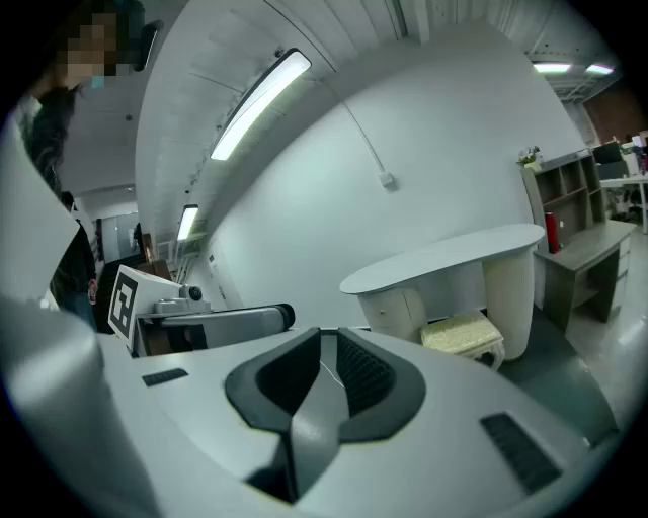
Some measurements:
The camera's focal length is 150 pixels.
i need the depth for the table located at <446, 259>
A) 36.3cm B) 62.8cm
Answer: B) 62.8cm
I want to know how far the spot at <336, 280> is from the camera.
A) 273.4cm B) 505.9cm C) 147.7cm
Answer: C) 147.7cm
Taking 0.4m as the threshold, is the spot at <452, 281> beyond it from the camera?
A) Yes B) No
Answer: A) Yes
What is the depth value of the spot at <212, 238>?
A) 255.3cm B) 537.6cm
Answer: A) 255.3cm
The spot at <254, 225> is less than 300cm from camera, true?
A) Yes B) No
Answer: A) Yes
